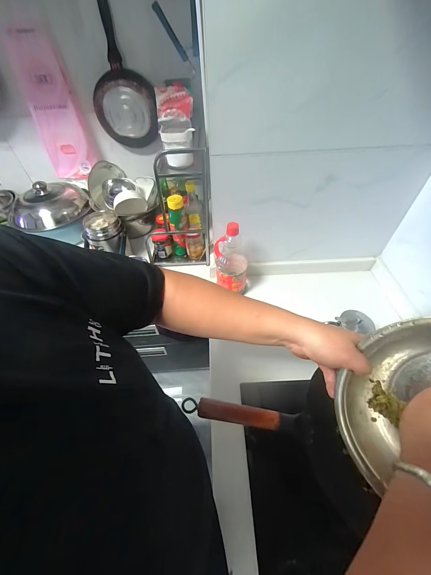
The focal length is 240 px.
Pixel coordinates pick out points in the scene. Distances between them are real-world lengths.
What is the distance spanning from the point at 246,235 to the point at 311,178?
0.251m

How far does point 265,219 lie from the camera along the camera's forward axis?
764mm

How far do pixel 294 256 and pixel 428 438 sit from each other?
668 millimetres

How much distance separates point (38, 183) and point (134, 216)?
0.417 meters

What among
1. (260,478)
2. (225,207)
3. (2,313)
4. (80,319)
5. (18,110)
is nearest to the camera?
(2,313)

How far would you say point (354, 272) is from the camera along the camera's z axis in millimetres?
882

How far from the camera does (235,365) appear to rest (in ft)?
2.352

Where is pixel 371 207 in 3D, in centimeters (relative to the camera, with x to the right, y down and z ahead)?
(46.0, -23.4, 71.4)

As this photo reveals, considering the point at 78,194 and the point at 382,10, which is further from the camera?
the point at 78,194

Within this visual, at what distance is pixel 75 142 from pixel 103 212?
362 mm

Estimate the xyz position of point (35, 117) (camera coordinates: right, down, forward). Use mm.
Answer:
(-745, -701, 997)

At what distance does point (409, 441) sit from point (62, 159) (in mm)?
1406

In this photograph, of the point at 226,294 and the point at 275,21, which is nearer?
the point at 226,294

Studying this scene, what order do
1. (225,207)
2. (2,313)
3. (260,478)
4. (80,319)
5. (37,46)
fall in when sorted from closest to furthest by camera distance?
(2,313) → (80,319) → (260,478) → (225,207) → (37,46)

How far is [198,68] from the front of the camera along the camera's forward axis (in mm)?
759

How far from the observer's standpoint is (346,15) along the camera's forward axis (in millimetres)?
489

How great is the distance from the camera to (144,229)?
1100mm

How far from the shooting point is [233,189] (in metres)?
0.706

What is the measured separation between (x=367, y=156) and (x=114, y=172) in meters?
0.999

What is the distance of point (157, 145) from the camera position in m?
1.027

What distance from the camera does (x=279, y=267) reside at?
864 millimetres

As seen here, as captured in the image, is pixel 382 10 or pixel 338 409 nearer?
pixel 338 409

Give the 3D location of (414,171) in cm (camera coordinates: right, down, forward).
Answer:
(52.5, -30.5, 63.8)
